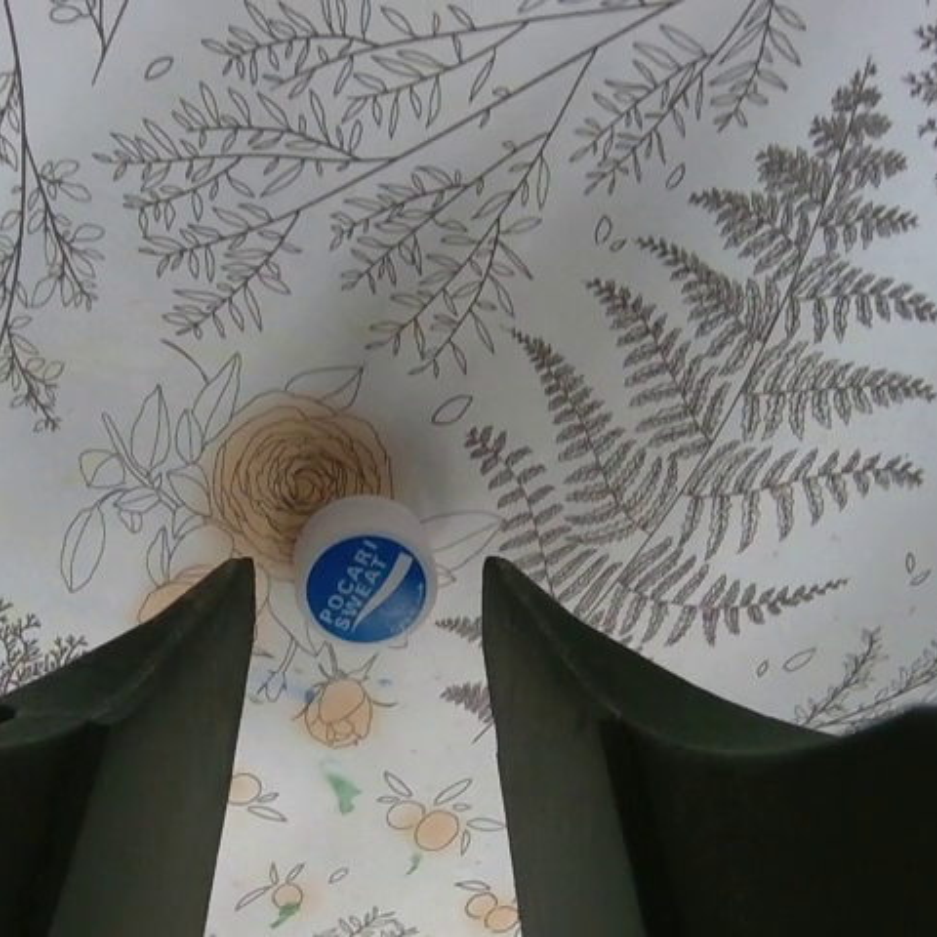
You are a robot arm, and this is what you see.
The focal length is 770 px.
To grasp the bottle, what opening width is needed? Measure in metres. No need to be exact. 0.03m
